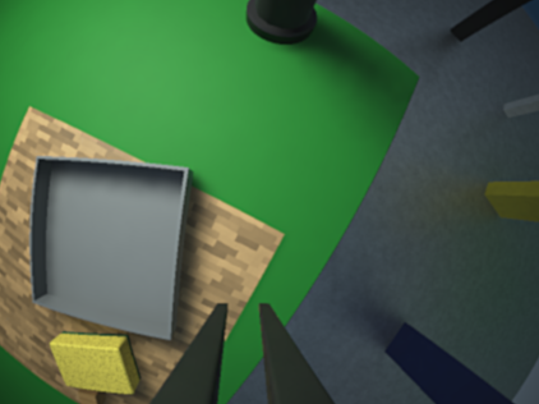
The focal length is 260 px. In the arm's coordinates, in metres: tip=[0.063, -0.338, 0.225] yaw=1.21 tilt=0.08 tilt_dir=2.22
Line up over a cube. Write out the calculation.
Cube: at (92, 398)
Going straight down, the gripper lands at: (238, 255)
Gap right in the image ≈ -0.210 m
Gap up in the image ≈ -0.209 m
Image right, in the arm's axes = (cos(yaw), sin(yaw)) = (cos(1.21), sin(1.21)) = (0.353, 0.936)
Image up, in the arm's axes = (-sin(yaw), cos(yaw)) = (-0.936, 0.353)
Move = gap right × image right + gap up × image up = -0.210 × (0.353, 0.936) + (-0.209) × (-0.936, 0.353) = (0.121, -0.270) m
Goal = tip + move = (0.063, -0.338) + (0.121, -0.270) = (0.184, -0.608) m
Distance to move = √(0.121² + (-0.270)²) = 0.296 m
Already lined up (within 0.02 m)? 0.296 ≥ 0.02, so no
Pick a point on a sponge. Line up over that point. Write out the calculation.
Sponge: at (96, 361)
Going straight down, the gripper lands at: (238, 255)
Gap right in the image ≈ -0.177 m
Gap up in the image ≈ -0.131 m
Image right, in the arm's axes = (cos(yaw), sin(yaw)) = (cos(1.21), sin(1.21)) = (0.353, 0.936)
Image up, in the arm's axes = (-sin(yaw), cos(yaw)) = (-0.936, 0.353)
Move = gap right × image right + gap up × image up = -0.177 × (0.353, 0.936) + (-0.131) × (-0.936, 0.353) = (0.060, -0.212) m
Goal = tip + move = (0.063, -0.338) + (0.060, -0.212) = (0.123, -0.550) m
Distance to move = √(0.060² + (-0.212)²) = 0.220 m
Already lined up (within 0.02 m)? 0.220 ≥ 0.02, so no
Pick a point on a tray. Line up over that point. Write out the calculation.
Tray: at (109, 240)
Going straight down, the gripper lands at: (238, 255)
Gap right in the image ≈ -0.153 m
Gap up in the image ≈ 0.015 m
Image right, in the arm's axes = (cos(yaw), sin(yaw)) = (cos(1.21), sin(1.21)) = (0.353, 0.936)
Image up, in the arm's axes = (-sin(yaw), cos(yaw)) = (-0.936, 0.353)
Move = gap right × image right + gap up × image up = -0.153 × (0.353, 0.936) + 0.015 × (-0.936, 0.353) = (-0.068, -0.138) m
Goal = tip + move = (0.063, -0.338) + (-0.068, -0.138) = (-0.005, -0.476) m
Distance to move = √((-0.068)² + (-0.138)²) = 0.154 m
Already lined up (within 0.02 m)? 0.154 ≥ 0.02, so no
